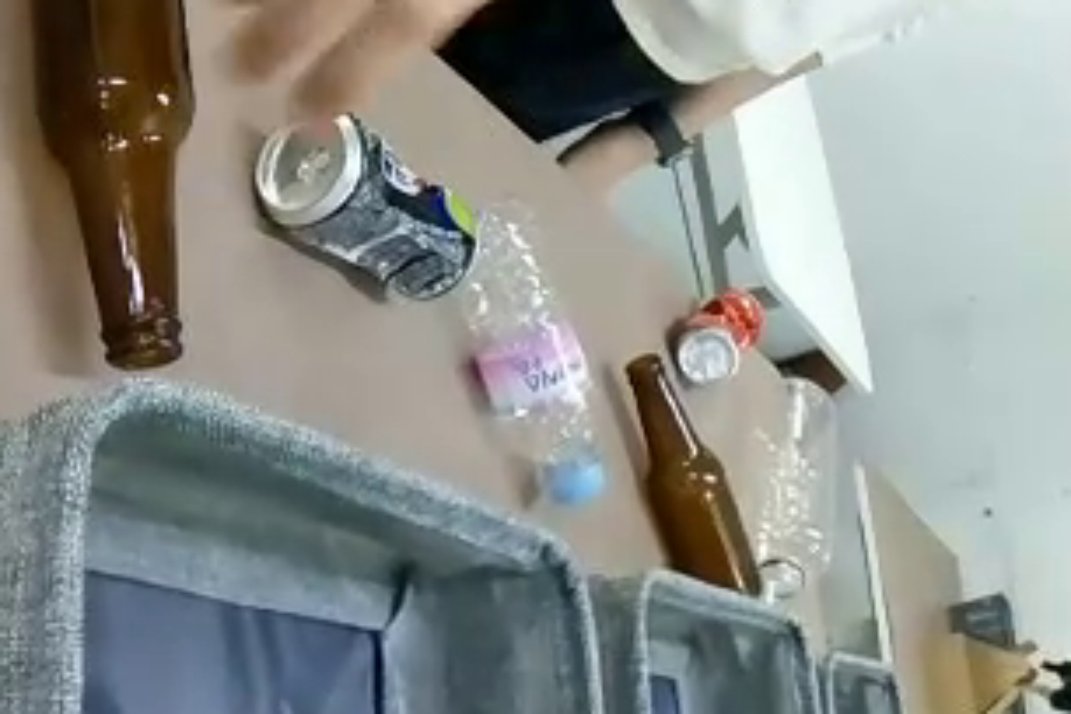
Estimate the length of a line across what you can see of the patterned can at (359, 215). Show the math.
Real size ~ 5.2 cm
Edge pixels: (325, 258), (402, 162)
Apparent size = sqrt((402 - 325)**2 + (258 - 162)**2) = 123 px
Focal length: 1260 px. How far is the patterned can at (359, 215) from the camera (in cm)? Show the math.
Depth = focal length * real size / apparent size = 1260 * 5.2 / 123 = 53.3 cm
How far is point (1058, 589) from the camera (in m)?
3.265
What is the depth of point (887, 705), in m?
1.074
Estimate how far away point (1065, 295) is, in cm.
344.7
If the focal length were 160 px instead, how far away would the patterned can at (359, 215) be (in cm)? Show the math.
Depth = focal length * real size / apparent size = 160 * 5.2 / 123 = 6.8 cm
